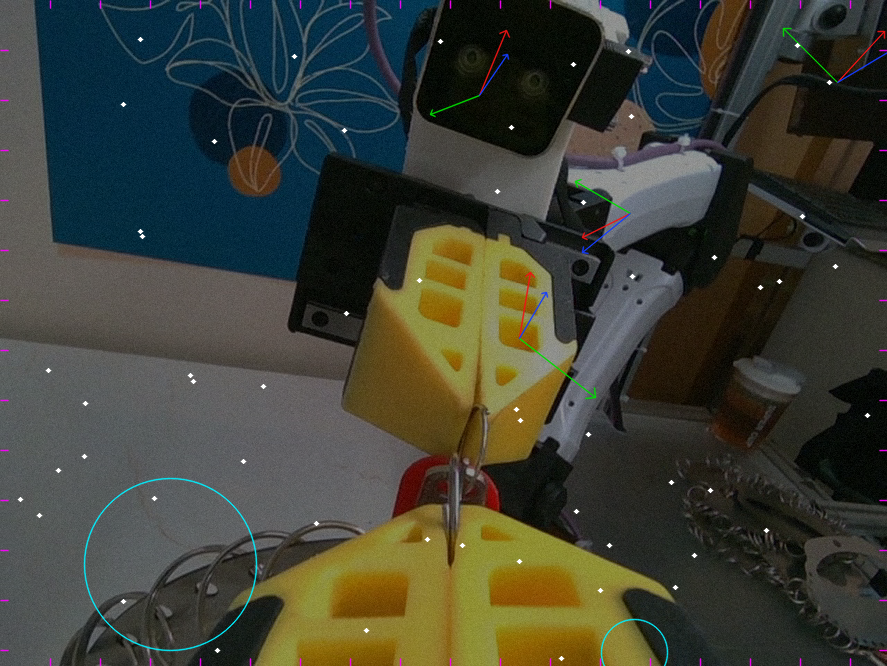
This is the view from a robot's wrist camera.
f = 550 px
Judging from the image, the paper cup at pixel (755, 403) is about 13.9 centimeters long.
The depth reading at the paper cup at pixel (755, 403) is 81.4 centimeters.
